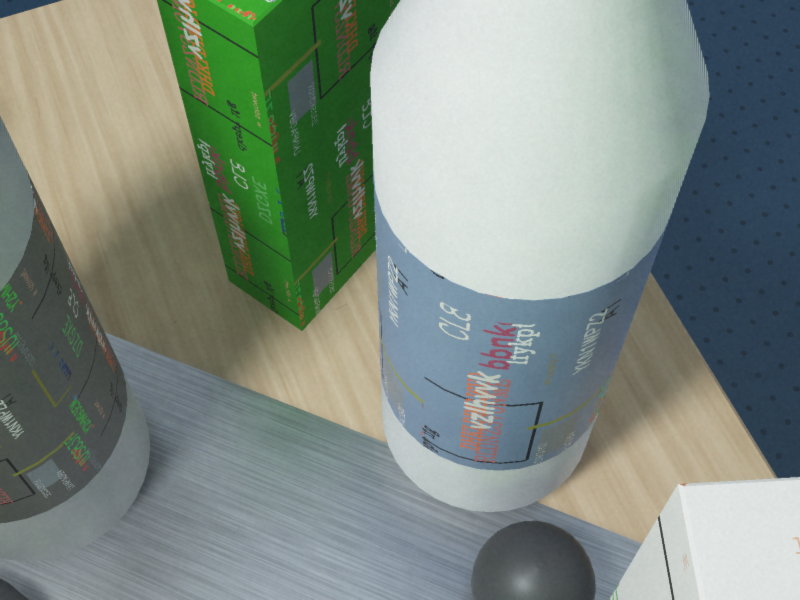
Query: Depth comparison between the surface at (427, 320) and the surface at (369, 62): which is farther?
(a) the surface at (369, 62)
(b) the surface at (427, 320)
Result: (a) the surface at (369, 62)
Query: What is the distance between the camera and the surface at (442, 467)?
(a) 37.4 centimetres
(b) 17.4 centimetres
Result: (a) 37.4 centimetres
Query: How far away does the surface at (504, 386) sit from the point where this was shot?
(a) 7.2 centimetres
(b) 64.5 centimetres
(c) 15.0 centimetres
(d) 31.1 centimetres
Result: (d) 31.1 centimetres
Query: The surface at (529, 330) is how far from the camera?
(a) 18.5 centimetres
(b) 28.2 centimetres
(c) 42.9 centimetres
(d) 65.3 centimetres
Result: (b) 28.2 centimetres
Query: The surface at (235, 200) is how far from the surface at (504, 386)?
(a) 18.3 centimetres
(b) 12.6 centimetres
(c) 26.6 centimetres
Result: (b) 12.6 centimetres
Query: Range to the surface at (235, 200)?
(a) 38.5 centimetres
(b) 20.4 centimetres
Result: (a) 38.5 centimetres
